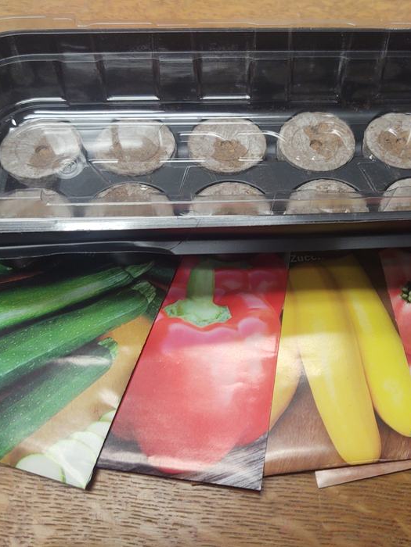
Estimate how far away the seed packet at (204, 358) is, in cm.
22.6
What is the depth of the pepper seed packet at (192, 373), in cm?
22.6
